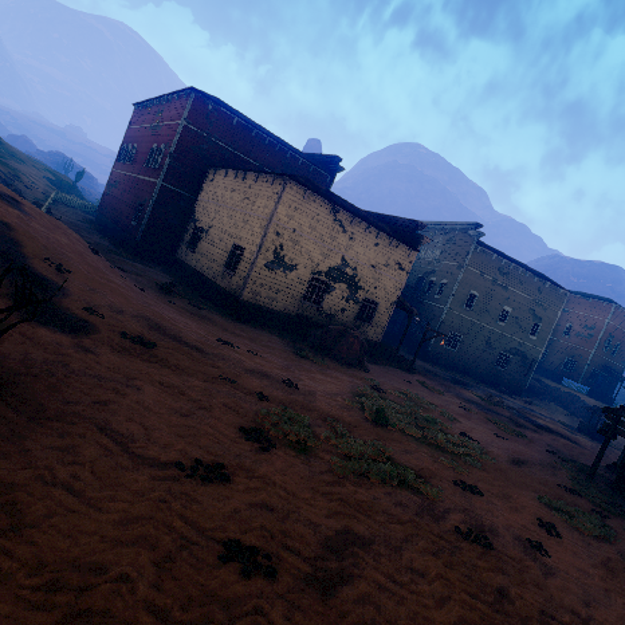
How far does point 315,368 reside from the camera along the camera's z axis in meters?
17.4

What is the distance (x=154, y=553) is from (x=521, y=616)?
519 cm

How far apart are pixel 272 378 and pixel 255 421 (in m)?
3.72

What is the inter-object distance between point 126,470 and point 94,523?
1206 mm

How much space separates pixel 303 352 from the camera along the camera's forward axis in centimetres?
1922

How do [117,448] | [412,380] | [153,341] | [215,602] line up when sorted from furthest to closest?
[412,380], [153,341], [117,448], [215,602]

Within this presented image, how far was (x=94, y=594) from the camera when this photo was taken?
13.4 feet

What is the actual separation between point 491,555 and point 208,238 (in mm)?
21812

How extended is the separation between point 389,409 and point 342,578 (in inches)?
369

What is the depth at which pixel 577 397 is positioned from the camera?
4207cm

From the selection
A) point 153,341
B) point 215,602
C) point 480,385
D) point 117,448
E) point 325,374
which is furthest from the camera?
point 480,385

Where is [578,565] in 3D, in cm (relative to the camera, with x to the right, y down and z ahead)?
(545, 516, 829)

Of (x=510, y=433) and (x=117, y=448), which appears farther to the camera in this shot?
(x=510, y=433)

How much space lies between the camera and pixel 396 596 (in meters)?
5.54

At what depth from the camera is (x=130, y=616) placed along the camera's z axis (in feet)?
13.2

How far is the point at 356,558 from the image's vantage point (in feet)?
19.7

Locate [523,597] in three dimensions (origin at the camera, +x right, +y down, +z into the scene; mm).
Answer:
(3331, 4479, 6451)

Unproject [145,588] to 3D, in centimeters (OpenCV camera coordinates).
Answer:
(-161, 269, 433)

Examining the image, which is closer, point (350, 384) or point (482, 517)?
point (482, 517)

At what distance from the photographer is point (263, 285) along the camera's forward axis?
21.1 metres

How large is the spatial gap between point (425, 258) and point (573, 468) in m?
28.4

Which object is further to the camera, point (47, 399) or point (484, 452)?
point (484, 452)

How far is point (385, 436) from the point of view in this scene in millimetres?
11942
